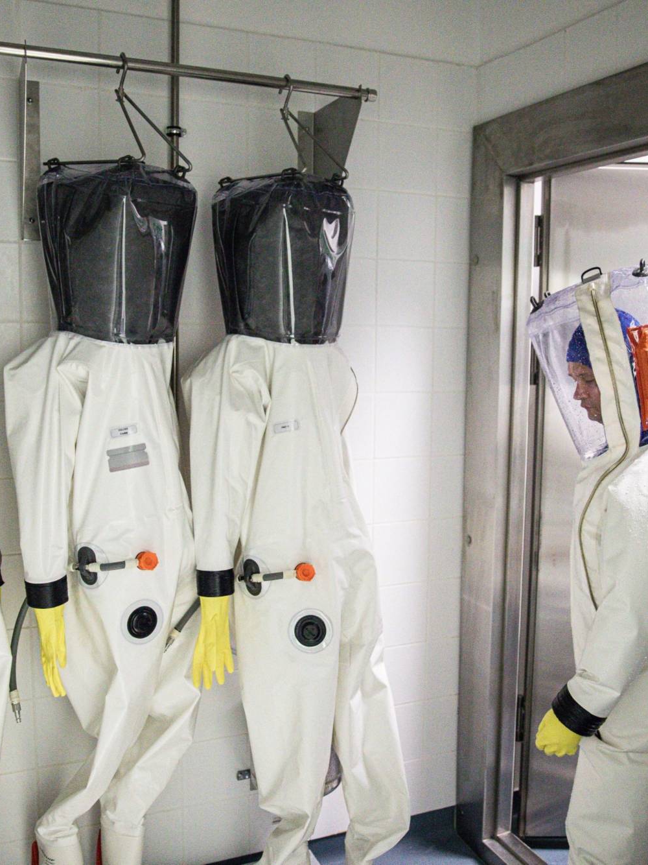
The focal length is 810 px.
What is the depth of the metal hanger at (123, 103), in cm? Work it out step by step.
Endpoints: (46, 163), (192, 163)
Actual size ≈ 33.8 cm
Size in the image = 192 - 46 = 146 px
Depth = focal length · actual size / size in the image = 810 · 33.8 / 146 = 187.5 cm
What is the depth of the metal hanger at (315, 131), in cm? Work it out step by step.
Endpoints: (285, 75), (346, 178)
Actual size ≈ 30.5 cm
Size in the image = √((346 - 285)² + (178 - 75)²) = 120 px
Depth = focal length · actual size / size in the image = 810 · 30.5 / 120 = 205.9 cm
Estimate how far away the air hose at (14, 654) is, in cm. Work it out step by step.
Endpoints: (25, 599), (16, 722)
Actual size ≈ 29.5 cm
Size in the image = √((25 - 16)² + (722 - 599)²) = 123 px
Depth = focal length · actual size / size in the image = 810 · 29.5 / 123 = 194.3 cm
